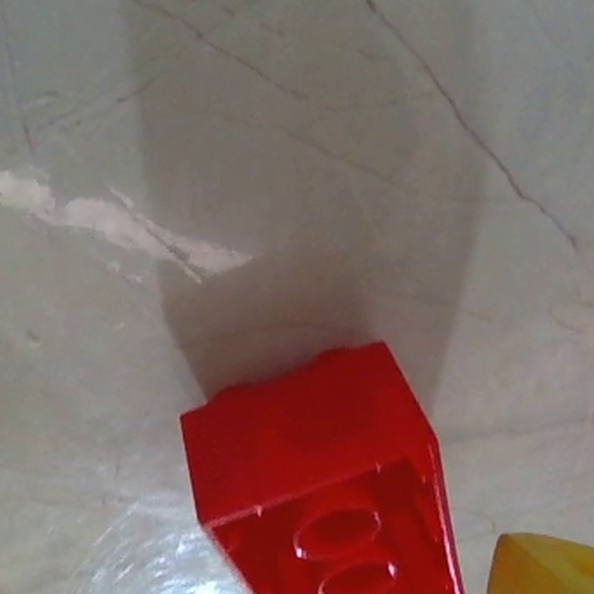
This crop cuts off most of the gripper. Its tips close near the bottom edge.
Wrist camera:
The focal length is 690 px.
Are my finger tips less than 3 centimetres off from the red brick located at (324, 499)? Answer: Yes.
